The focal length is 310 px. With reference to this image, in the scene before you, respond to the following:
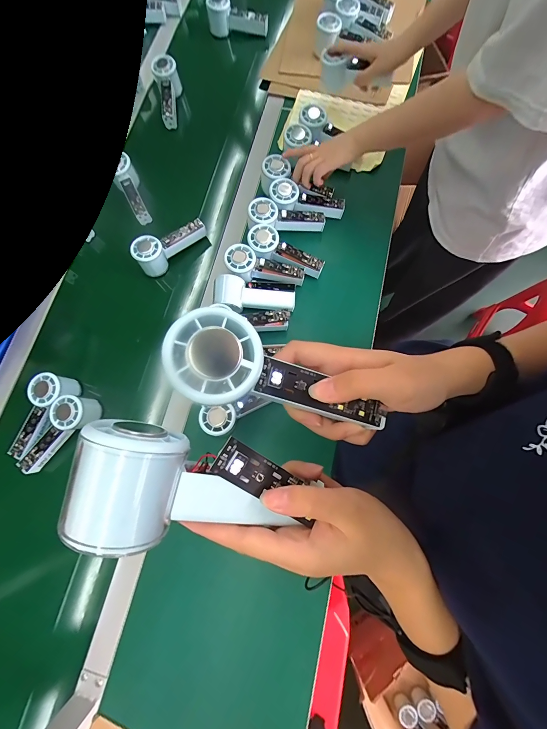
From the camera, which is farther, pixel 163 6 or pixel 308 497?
pixel 163 6

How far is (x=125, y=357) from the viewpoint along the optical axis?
74.5cm

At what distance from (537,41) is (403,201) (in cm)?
77.2

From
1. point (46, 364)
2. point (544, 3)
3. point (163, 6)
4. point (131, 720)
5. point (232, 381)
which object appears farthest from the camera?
point (163, 6)

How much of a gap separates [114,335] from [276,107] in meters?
0.641

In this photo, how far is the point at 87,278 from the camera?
672 millimetres

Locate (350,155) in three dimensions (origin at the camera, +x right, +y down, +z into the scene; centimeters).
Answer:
(12.8, -35.1, 51.8)

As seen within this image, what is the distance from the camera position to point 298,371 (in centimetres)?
20.4

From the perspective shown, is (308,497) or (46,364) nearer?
(308,497)

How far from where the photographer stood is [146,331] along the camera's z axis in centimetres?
75.9

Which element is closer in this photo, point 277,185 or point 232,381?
point 232,381

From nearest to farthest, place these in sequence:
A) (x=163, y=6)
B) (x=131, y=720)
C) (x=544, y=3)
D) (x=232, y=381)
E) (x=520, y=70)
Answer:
(x=232, y=381), (x=544, y=3), (x=520, y=70), (x=131, y=720), (x=163, y=6)

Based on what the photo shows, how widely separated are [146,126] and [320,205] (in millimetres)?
493

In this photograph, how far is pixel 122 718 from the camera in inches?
17.01

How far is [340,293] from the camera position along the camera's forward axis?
0.599 metres

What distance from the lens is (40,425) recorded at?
1.700ft

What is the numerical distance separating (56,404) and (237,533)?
460mm

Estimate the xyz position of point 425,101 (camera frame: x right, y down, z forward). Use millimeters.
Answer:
(210, -363, 427)

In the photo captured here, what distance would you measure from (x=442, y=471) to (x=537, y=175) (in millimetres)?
481

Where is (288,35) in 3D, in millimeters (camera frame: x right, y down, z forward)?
(33, -723, 679)

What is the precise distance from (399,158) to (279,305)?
0.399 metres

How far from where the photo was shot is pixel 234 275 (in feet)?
1.803

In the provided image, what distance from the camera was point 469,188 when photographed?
1.694 feet
